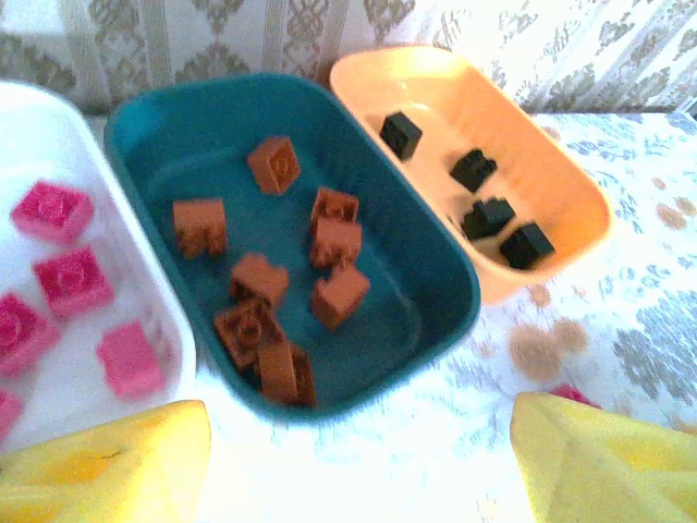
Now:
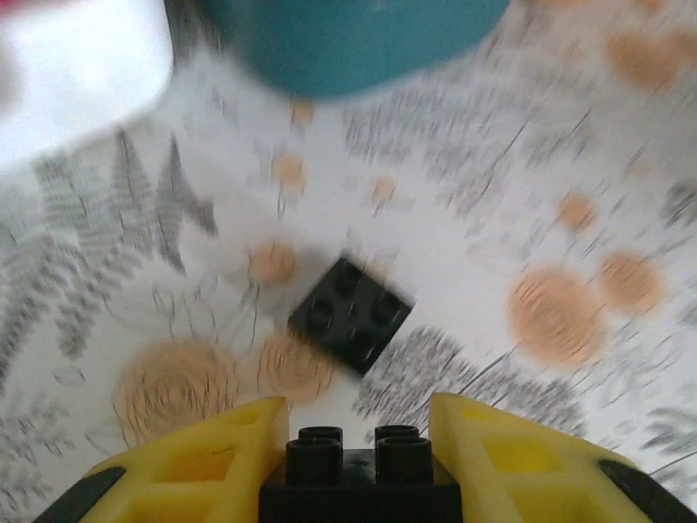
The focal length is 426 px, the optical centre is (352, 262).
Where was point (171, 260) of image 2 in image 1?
out of view
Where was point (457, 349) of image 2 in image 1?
out of view
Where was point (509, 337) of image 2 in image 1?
out of view
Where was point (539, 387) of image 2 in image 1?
out of view
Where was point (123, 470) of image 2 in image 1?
on the gripper
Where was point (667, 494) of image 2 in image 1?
on the gripper
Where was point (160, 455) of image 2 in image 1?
on the gripper
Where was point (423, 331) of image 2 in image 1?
out of view
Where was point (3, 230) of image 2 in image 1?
out of view
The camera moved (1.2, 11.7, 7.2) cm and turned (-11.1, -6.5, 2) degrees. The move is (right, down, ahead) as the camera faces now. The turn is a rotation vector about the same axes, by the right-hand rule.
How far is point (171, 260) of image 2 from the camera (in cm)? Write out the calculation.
Same point in image 1: out of view, so can't triangulate
Depth ≈ 16.0 cm
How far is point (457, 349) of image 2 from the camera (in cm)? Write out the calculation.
Same point in image 1: out of view, so can't triangulate
Depth ≈ 16.3 cm
